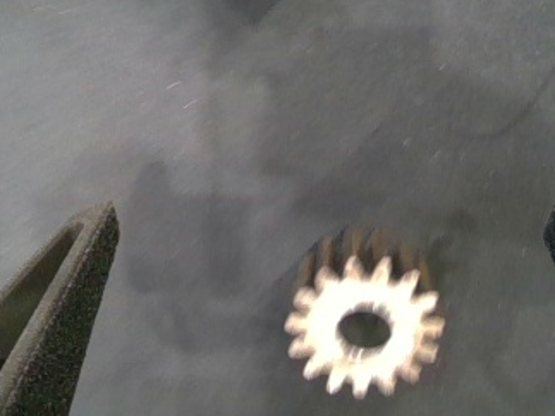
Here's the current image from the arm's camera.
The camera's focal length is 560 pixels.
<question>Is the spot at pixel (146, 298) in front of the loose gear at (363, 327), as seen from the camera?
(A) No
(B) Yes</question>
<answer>A</answer>
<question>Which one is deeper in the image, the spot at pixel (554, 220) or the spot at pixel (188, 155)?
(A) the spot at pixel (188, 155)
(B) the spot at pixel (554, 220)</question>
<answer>A</answer>
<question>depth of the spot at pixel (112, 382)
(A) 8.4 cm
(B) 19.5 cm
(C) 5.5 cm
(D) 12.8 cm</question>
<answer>B</answer>
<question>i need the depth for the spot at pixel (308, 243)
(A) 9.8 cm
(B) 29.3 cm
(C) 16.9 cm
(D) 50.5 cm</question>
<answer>C</answer>
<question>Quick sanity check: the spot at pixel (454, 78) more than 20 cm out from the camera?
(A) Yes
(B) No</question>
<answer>B</answer>
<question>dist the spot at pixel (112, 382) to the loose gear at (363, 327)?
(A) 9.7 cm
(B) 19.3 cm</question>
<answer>A</answer>
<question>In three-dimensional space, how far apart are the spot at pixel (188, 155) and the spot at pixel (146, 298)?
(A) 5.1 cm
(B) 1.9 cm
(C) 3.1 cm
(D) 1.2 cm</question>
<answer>A</answer>
